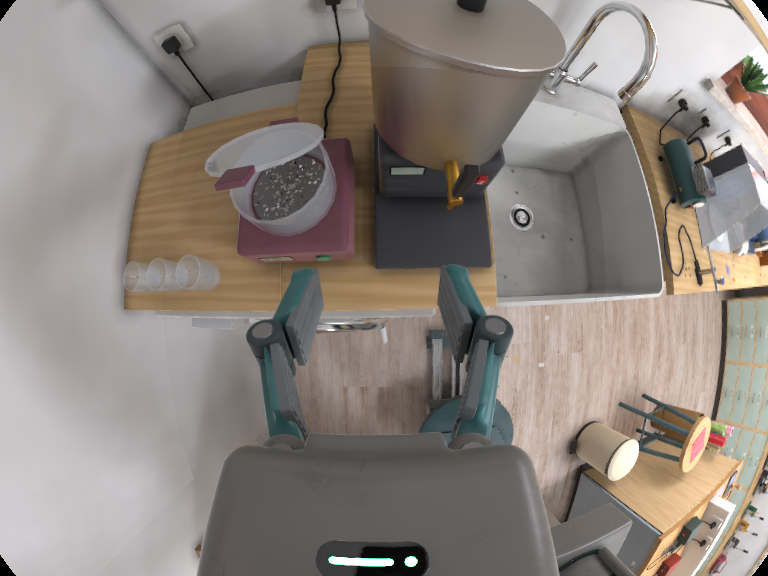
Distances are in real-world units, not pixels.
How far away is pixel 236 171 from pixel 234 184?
0.019 m

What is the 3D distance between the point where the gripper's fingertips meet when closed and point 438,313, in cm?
122.1

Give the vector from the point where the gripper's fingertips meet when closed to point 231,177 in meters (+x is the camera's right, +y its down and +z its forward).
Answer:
(-0.123, -0.096, 0.059)

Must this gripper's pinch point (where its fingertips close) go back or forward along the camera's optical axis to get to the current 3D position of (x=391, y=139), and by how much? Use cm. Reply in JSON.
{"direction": "forward", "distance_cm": 14.6}

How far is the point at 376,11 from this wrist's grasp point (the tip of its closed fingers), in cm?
21.4

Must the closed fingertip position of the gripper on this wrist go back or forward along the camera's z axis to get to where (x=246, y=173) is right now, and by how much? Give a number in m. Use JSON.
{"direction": "forward", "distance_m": 0.061}

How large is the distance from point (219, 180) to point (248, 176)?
1.05 inches

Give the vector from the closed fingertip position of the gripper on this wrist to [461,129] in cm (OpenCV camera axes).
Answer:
(7.1, -14.6, 8.0)

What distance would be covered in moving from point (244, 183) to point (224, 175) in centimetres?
2.9

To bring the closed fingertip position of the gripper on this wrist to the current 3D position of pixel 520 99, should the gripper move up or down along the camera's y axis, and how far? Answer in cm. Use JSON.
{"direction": "up", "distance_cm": 15.9}

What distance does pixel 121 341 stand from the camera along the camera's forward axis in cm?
40.8

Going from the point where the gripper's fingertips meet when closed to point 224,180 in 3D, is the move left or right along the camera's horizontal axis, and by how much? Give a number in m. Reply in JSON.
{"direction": "left", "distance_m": 0.128}

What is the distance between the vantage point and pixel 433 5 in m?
0.140

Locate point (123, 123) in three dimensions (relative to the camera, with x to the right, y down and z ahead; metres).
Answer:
(-0.571, -0.361, 0.350)

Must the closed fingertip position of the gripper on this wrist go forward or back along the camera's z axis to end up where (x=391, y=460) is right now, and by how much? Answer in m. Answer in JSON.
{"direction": "back", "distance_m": 0.087}

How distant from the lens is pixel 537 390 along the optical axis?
1.286 meters

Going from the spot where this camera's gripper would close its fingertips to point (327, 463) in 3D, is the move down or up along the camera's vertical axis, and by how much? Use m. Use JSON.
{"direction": "down", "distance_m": 0.030}

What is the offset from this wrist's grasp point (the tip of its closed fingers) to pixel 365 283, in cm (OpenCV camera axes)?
(-2.6, -1.2, 28.7)

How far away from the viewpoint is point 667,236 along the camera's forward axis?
1.570ft

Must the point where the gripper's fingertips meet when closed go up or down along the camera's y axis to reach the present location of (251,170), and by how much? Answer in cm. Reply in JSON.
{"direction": "up", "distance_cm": 10.3}
